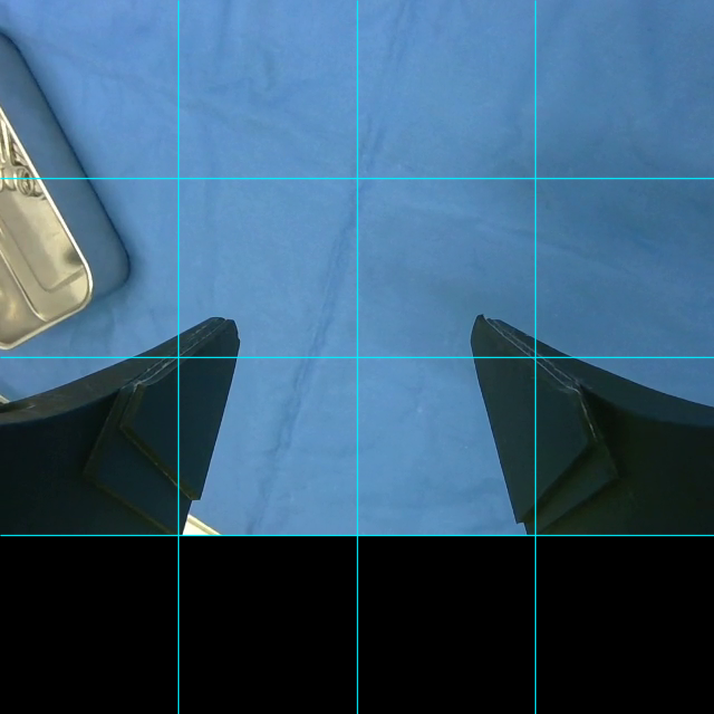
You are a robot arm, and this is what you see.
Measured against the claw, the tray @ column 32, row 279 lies left.
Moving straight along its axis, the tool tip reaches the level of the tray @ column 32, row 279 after 6.7 inches.
